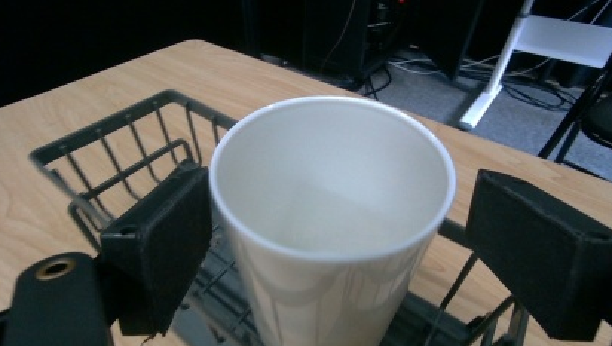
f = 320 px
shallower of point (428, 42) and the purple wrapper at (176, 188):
no purple wrapper visible
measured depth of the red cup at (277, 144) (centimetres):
not in view
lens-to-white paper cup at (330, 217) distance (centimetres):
15
